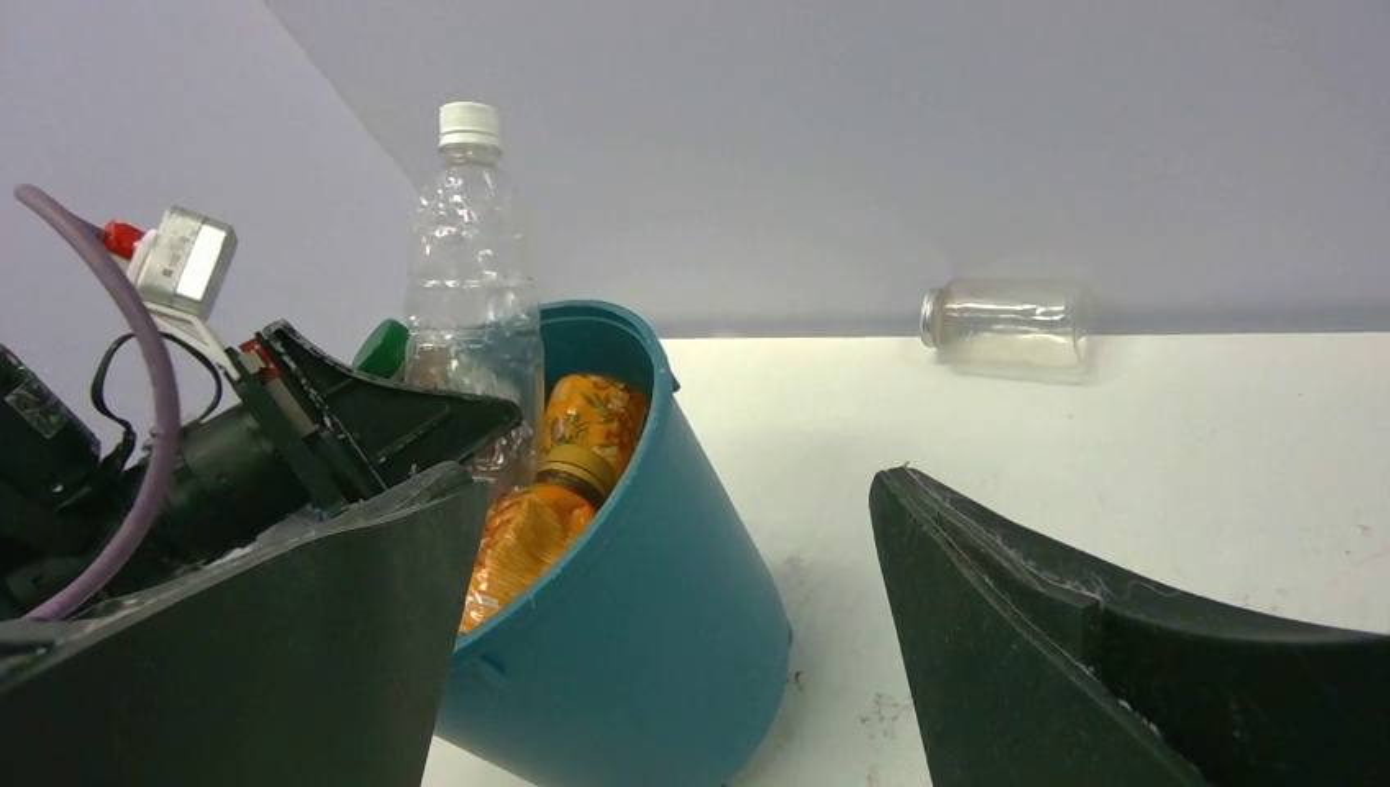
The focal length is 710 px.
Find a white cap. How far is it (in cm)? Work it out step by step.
Position in the image: (471, 127)
Opposite edges: (440, 125), (499, 125)
Apparent span = 499 − 440 = 59 px
Physical span ≈ 2.9 cm
Depth = focal length × physical span ÷ apparent span = 710 × 2.9 ÷ 59 = 34.9 cm
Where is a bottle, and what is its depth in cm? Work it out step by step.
Position in the image: (476, 353)
Opposite edges: (407, 300), (538, 300)
Apparent span = 538 − 407 = 131 px
Physical span ≈ 6.7 cm
Depth = focal length × physical span ÷ apparent span = 710 × 6.7 ÷ 131 = 36.3 cm
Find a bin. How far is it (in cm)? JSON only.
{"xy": [620, 676], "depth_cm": 32.9}
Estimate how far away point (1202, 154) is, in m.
0.467
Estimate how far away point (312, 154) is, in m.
0.764
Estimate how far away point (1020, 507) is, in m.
0.517
